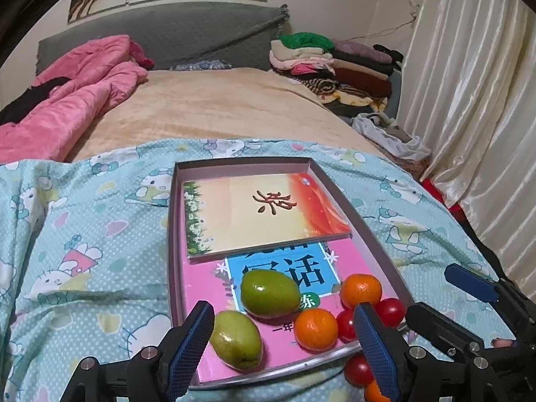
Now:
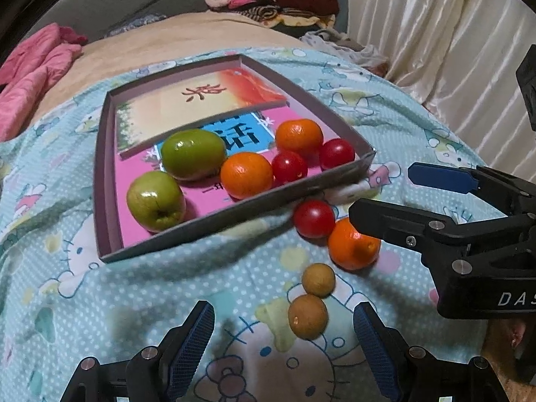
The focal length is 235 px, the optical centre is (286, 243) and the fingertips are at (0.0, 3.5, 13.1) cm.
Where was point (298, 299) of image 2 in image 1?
out of view
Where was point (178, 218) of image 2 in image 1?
[257, 363]
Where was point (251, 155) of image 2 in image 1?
[324, 316]
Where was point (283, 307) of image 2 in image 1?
out of view
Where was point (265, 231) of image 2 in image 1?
[323, 380]
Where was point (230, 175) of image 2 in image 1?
[305, 332]
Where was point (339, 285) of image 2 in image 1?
out of view
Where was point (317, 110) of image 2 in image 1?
[378, 255]
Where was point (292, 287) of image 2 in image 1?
out of view
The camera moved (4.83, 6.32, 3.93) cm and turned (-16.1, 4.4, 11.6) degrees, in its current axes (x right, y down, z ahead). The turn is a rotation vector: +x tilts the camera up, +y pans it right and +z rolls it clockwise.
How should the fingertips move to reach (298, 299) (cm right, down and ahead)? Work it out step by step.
Match in image 1: out of view, so can't triangulate
Depth by eye ≈ 14.4 cm
Right of the camera = (x - centre x) * depth / focal length = (298 - 286) * 14.4 / 235 = 0.7 cm
Down from the camera = (y - centre y) * depth / focal length = (299 - 243) * 14.4 / 235 = 3.4 cm
From the fingertips = (right, down, depth) - fingertips = (0.7, 3.4, 14.4) - (0.0, 3.5, 13.1) = (0.7, -0.1, 1.3) cm
Between the fingers? maybe
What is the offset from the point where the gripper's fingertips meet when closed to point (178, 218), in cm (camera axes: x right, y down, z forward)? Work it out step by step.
Match in image 1: (257, 363)
Lens distortion: too large to triangulate
Depth by eye ≈ 14.0 cm
Right of the camera ≈ -7.0 cm
Down from the camera ≈ -1.7 cm
From the fingertips = (right, down, depth) - fingertips = (-7.0, -1.7, 14.0) - (0.0, 3.5, 13.1) = (-7.0, -5.2, 0.9) cm
Between the fingers? no
